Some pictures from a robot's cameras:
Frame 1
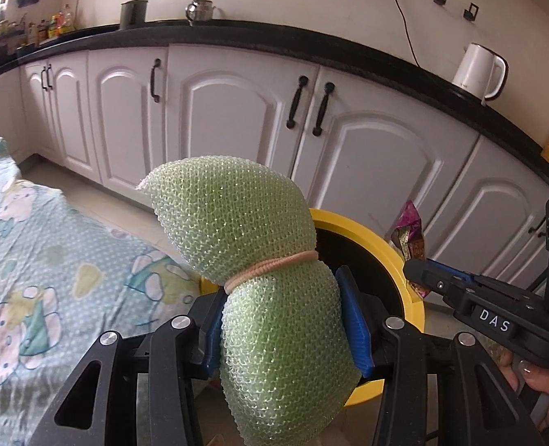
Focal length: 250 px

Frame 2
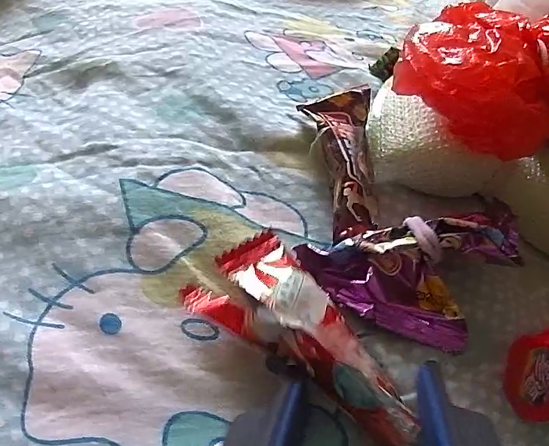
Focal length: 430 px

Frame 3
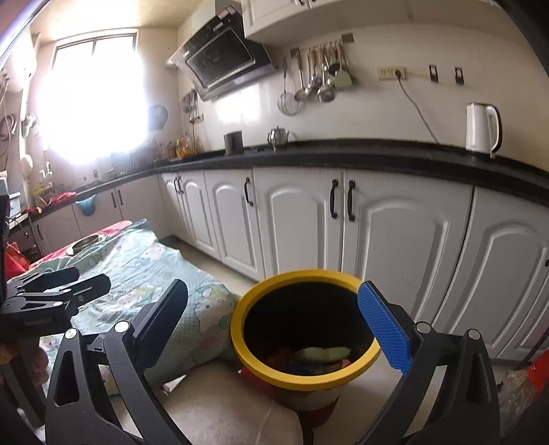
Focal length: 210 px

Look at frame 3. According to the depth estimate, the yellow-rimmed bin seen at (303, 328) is 18.7 in from the camera.
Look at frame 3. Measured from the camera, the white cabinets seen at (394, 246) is 21.7 in away.
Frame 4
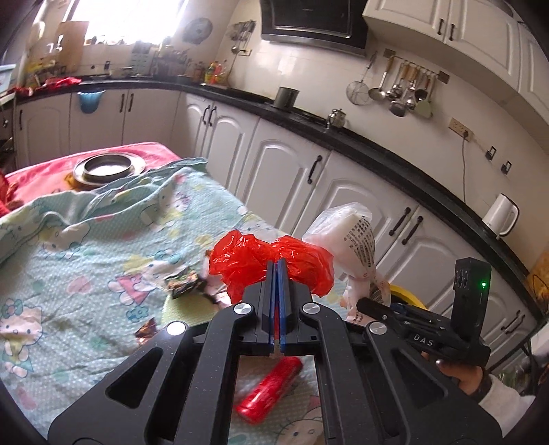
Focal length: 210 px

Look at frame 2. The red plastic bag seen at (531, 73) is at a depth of 4.9 in.
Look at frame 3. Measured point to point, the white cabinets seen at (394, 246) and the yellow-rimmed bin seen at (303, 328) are 14.0 in apart.
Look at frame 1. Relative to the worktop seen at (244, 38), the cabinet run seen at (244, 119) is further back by 5.5 in.
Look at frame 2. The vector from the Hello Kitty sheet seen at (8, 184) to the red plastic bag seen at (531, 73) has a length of 7.6 in.
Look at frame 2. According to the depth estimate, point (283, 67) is 8.5 in from the camera.
